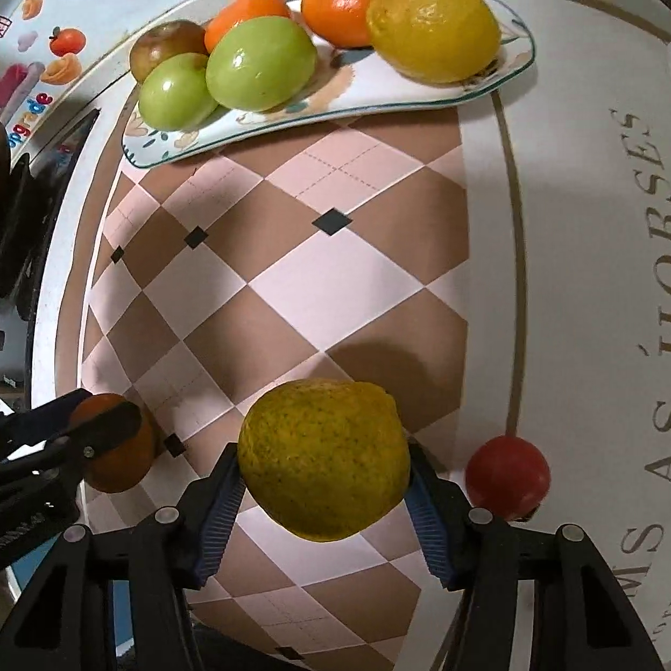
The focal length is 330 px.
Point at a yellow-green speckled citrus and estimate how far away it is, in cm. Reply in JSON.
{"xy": [323, 450], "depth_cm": 8.4}
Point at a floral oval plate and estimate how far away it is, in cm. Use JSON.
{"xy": [352, 83], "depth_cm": 13.1}
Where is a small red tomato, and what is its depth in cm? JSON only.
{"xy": [508, 476], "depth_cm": 9.4}
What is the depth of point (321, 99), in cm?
13.7
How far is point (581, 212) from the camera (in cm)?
10.1
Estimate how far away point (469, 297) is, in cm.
12.1
